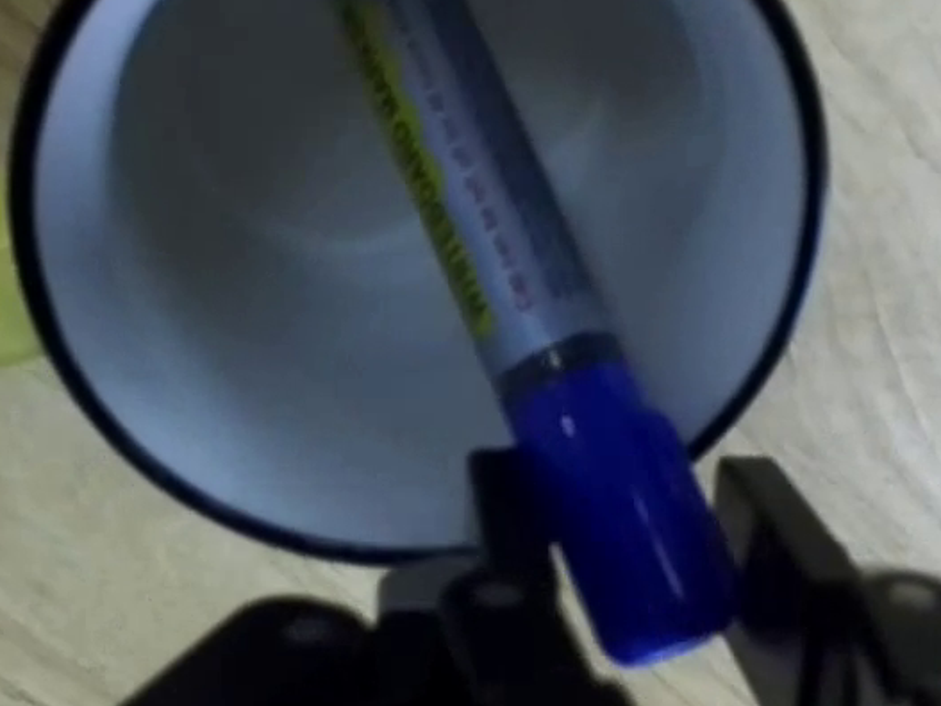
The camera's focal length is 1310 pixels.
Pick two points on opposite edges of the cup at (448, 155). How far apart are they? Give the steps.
True size ≈ 9.3 cm
Opposite edges: (30, 316), (792, 23)
Apparent size = √((792 - 30)² + (316 - 23)²) = 816 px
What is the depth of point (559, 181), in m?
0.232
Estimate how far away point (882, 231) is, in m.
0.252
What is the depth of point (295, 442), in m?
0.184
